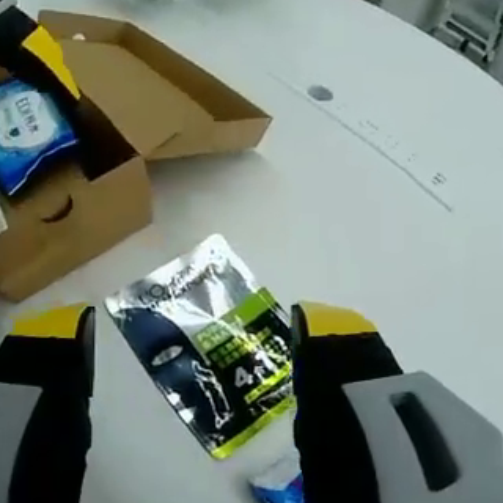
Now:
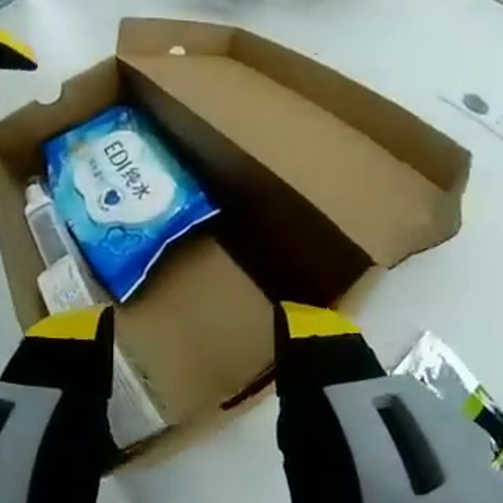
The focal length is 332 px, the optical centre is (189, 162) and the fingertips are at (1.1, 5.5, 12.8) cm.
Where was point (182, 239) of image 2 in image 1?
[52, 157]
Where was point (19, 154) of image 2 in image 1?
out of view
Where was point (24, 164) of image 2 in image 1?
out of view
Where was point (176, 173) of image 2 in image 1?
[57, 118]
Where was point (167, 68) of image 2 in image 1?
[67, 49]
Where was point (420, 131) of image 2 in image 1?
[214, 85]
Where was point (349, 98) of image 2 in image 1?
[175, 66]
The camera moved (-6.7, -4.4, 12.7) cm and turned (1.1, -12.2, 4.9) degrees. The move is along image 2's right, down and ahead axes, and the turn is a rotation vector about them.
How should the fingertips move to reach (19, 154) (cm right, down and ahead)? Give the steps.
In image 1: out of view, so can't triangulate
Depth: about 29.6 cm
Right of the camera: about -16.7 cm
Down from the camera: about -0.8 cm
Offset = (right, down, depth) - fingertips = (-16.7, -0.8, 29.6) - (1.1, 5.5, 12.8) = (-17.8, -6.3, 16.8) cm
Would closing now pinch that exact spot? no
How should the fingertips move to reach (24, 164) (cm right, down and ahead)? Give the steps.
In image 1: out of view, so can't triangulate
Depth: about 30.3 cm
Right of the camera: about -16.5 cm
Down from the camera: about 0.1 cm
Offset = (right, down, depth) - fingertips = (-16.5, 0.1, 30.3) - (1.1, 5.5, 12.8) = (-17.6, -5.4, 17.5) cm
Would closing now pinch that exact spot? no
